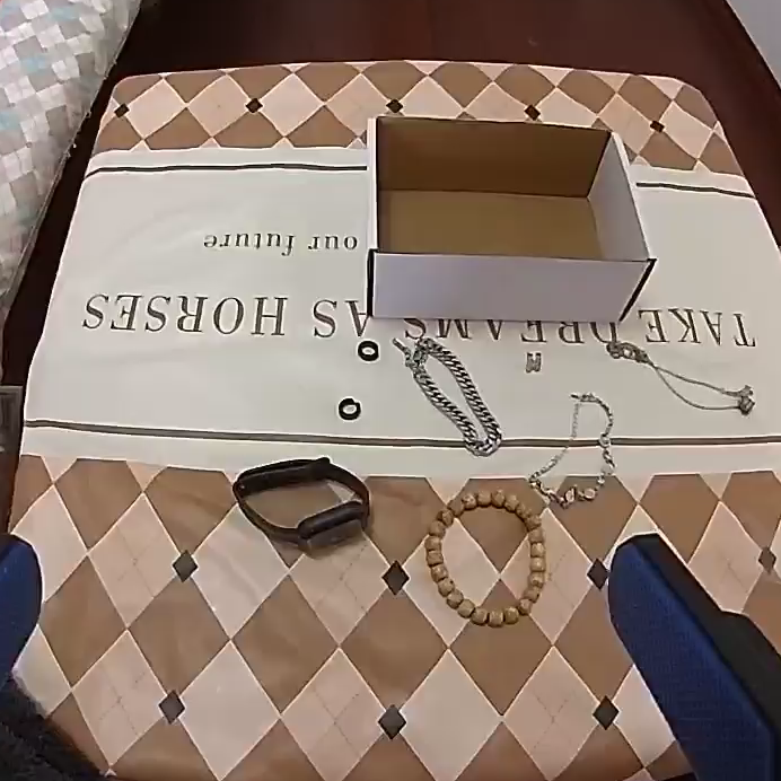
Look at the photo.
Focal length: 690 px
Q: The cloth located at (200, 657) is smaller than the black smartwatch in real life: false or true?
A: false
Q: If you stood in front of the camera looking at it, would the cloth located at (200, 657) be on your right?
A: yes
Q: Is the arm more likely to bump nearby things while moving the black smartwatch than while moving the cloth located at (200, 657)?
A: no
